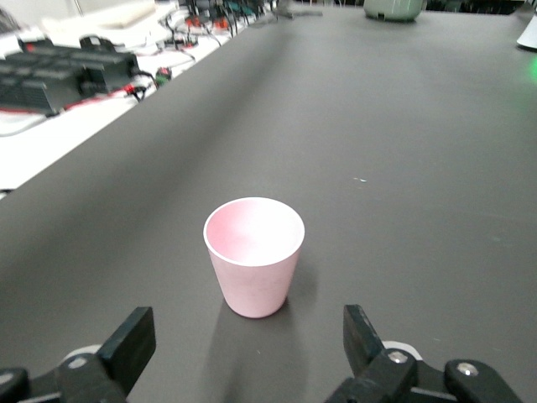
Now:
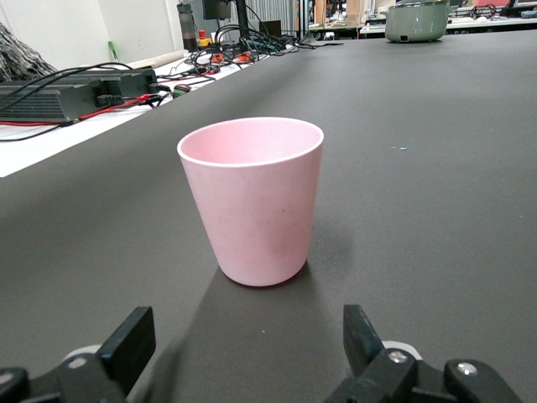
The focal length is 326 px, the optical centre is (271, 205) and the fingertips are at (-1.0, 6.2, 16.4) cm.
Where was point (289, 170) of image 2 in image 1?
[282, 264]
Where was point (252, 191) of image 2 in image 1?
[257, 276]
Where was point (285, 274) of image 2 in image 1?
[271, 309]
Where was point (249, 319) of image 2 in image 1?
[248, 343]
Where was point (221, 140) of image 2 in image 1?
[231, 223]
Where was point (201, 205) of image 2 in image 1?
[219, 272]
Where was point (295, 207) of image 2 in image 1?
[283, 280]
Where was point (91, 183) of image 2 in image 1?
[101, 204]
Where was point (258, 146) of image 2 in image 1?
[257, 230]
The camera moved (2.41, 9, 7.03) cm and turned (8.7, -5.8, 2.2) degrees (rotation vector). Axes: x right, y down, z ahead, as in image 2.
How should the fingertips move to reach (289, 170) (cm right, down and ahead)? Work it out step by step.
Match in image 1: (282, 264)
Lens distortion: small
With the camera's turn undone = (282, 264) rotated by (-8.7, 5.8, -2.2) degrees = (320, 317)
Shift in y = 317 - 170 = 147 px
Pixels from centre = 317 - 205 = 112 px
Depth = (focal length * move down - pixels from centre * move ahead) / shift = (326 * 9 - 112 * 7.03) / 147 = (2934 - 787.36) / 147 = 2146.64 / 147 = 14.6 cm
Right of the camera = (x - centre x) * depth / focal length = (289 - 271) * 14.6 / 326 = 0.8 cm
Down from the camera = (y - centre y) * depth / focal length = (170 - 205) * 14.6 / 326 = -1.6 cm
Offset = (right, down, depth) - fingertips = (0.8, -1.6, 14.6) - (-1.0, 6.2, 16.4) = (1.8, -7.8, -1.8) cm
Between the fingers? no
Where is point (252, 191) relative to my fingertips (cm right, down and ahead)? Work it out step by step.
Match in image 1: (257, 276)
Lens distortion: small
With the camera's turn undone = (257, 276) rotated by (-8.7, 5.8, -2.2) degrees = (294, 330)
Shift in y = 330 - 191 = 139 px
Pixels from centre = 330 - 205 = 125 px
Depth = (focal length * move down - pixels from centre * move ahead) / shift = (326 * 9 - 125 * 7.03) / 139 = (2934 - 878.75) / 139 = 2055.25 / 139 = 14.8 cm
Right of the camera = (x - centre x) * depth / focal length = (252 - 271) * 14.8 / 326 = -0.9 cm
Down from the camera = (y - centre y) * depth / focal length = (191 - 205) * 14.8 / 326 = -0.6 cm
Offset = (right, down, depth) - fingertips = (-0.9, -0.6, 14.8) - (-1.0, 6.2, 16.4) = (0.1, -6.8, -1.6) cm
Between the fingers? no
